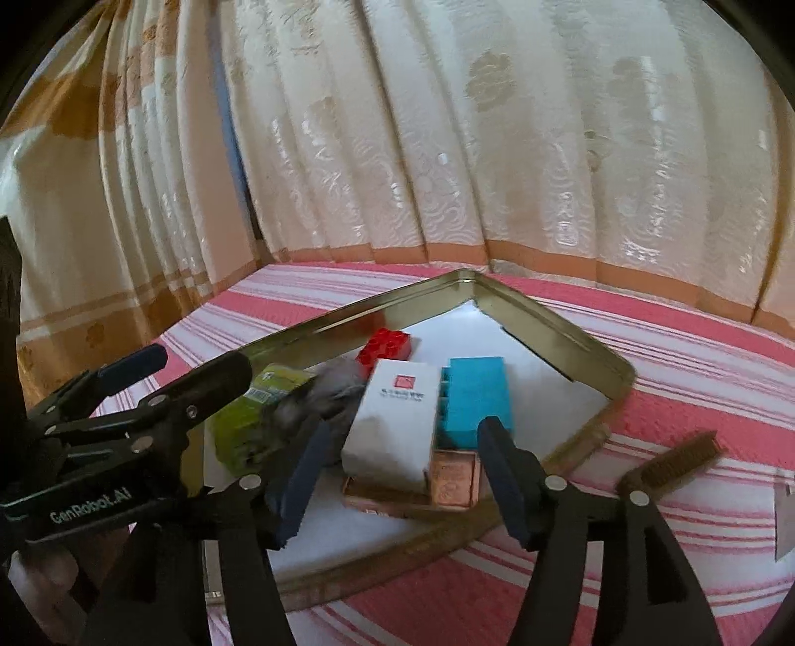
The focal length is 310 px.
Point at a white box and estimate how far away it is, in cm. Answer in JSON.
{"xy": [387, 449], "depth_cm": 13.7}
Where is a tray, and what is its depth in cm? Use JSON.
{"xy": [561, 346], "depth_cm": 20.9}
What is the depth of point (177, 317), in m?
0.953
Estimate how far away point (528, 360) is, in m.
0.237
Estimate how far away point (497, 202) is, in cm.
36.1
